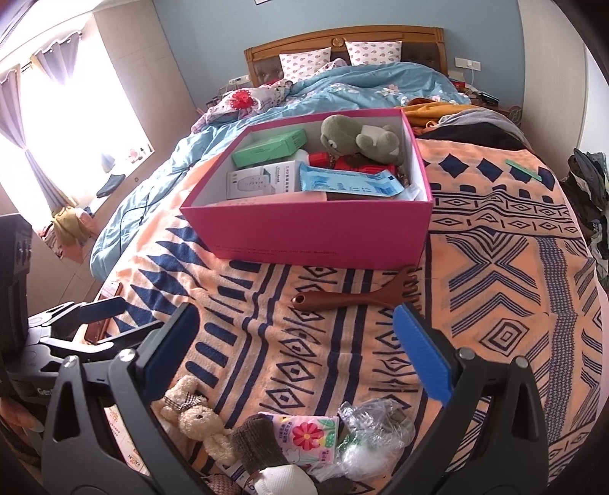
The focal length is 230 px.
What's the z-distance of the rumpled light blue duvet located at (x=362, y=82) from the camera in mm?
Approx. 1125 millimetres.
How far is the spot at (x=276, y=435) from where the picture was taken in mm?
Approx. 154 millimetres.
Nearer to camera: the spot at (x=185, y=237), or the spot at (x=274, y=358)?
The spot at (x=274, y=358).
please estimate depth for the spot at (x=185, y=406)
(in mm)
Approx. 178 millimetres.
